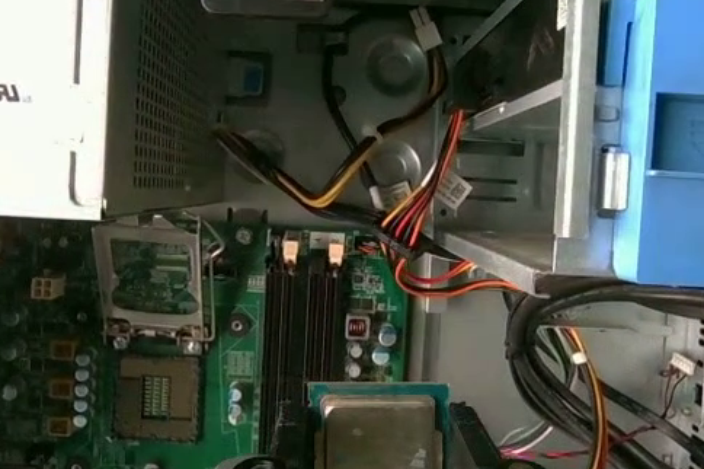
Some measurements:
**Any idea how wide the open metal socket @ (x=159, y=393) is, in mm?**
42

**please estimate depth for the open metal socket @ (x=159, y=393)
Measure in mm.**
276

